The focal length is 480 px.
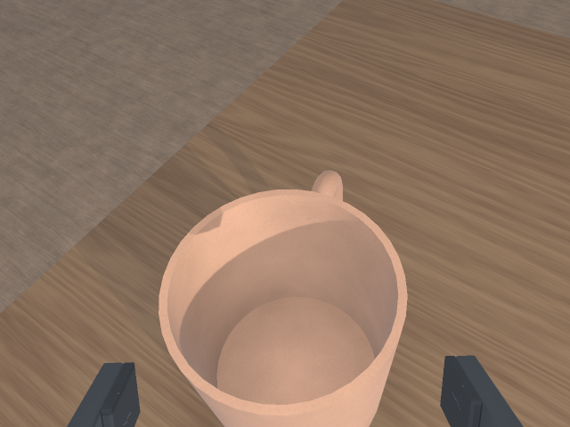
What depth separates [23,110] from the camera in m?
1.668

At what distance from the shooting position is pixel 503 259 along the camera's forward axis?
0.268m

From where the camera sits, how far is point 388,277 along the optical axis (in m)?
0.176

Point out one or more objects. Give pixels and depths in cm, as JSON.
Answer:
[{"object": "mug", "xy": [286, 309], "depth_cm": 25.6}]

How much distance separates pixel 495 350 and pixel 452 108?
178mm

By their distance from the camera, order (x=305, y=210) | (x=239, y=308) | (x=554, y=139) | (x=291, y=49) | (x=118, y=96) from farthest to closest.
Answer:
(x=118, y=96) → (x=291, y=49) → (x=554, y=139) → (x=239, y=308) → (x=305, y=210)

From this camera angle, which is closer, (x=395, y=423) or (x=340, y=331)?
(x=395, y=423)

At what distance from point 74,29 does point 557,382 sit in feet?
7.064

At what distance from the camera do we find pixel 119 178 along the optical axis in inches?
56.85

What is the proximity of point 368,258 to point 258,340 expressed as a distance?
0.285ft

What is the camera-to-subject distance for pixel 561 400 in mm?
223

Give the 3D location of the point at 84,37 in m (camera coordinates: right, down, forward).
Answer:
(-0.804, -0.704, 1.909)

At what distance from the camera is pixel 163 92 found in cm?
167.0

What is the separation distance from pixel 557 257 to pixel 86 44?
6.511 ft

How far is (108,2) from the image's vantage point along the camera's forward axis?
2057mm

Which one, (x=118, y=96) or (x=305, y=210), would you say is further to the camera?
(x=118, y=96)

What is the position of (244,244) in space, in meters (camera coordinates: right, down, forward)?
(-0.018, 0.013, 0.208)

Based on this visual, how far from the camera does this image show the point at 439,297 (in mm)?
258
